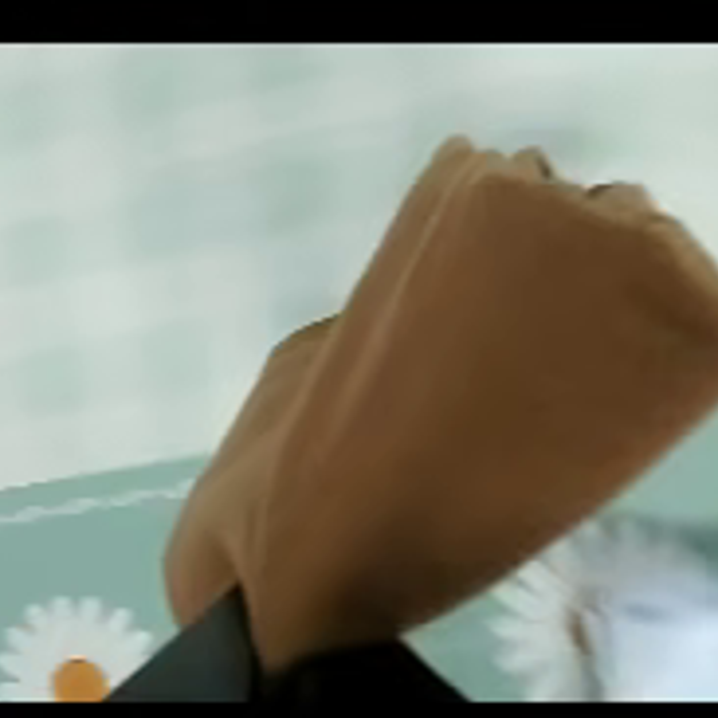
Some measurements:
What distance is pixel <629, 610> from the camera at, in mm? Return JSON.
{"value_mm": 511}
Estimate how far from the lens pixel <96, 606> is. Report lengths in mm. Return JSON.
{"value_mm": 552}
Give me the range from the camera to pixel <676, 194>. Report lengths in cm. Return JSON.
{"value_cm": 49.4}
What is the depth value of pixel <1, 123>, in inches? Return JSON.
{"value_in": 21.2}
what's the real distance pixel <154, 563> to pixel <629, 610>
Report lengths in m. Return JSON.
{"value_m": 0.280}
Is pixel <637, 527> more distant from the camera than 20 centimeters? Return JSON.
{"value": true}
